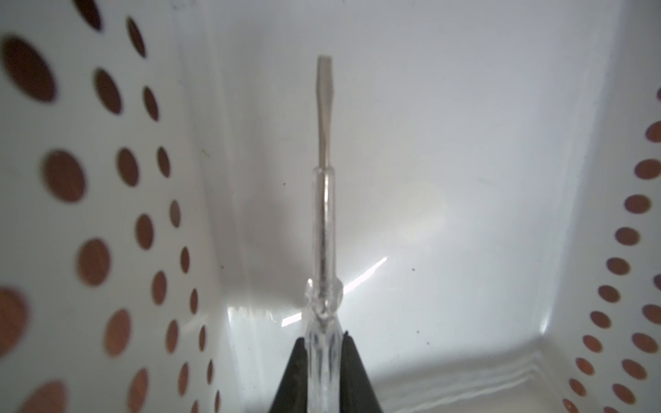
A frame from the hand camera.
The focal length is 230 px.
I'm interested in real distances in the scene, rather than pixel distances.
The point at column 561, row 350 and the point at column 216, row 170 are 0.210 m apart.
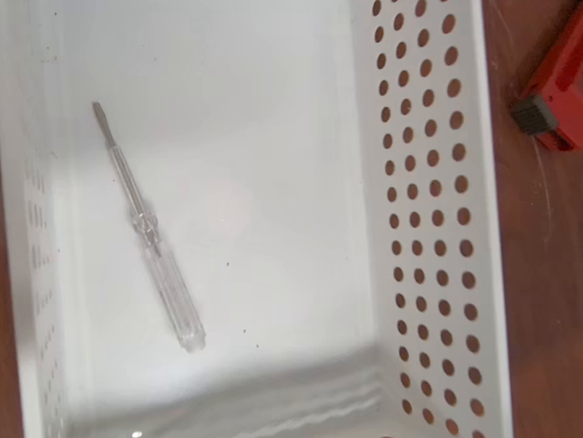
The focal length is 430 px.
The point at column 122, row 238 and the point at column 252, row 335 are 0.090 m apart.
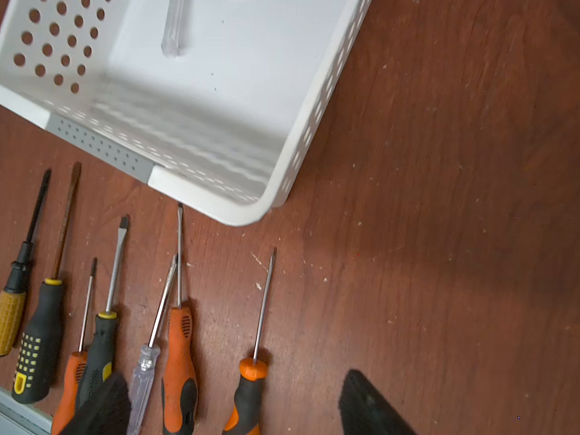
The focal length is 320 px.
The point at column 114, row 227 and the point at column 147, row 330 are 0.084 m apart.
